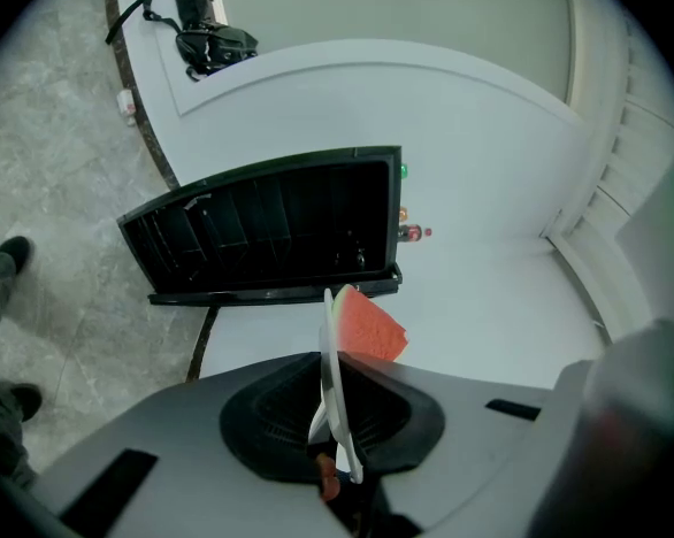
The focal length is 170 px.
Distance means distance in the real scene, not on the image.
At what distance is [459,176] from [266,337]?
123.4 centimetres

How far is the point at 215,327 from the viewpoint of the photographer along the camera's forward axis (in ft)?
2.930

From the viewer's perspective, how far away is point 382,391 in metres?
0.069

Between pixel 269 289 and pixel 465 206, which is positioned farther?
pixel 465 206

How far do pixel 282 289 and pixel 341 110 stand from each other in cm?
68.3

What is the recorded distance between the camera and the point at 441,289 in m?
0.828

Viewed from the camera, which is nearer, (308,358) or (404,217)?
(308,358)

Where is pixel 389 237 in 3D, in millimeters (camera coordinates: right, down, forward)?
(150, -90, 484)

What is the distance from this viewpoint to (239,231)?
76.8 cm

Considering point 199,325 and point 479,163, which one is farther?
point 199,325

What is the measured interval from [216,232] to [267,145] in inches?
19.62

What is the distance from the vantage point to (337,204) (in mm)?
704

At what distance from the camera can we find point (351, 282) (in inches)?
21.04

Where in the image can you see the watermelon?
(367,324)

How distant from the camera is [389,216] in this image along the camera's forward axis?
1.469ft

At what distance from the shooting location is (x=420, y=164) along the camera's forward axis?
2.103ft

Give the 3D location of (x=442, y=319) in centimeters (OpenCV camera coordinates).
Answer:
(49.6, 23.7, 74.1)

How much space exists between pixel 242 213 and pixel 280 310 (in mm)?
544

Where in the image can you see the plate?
(330,366)
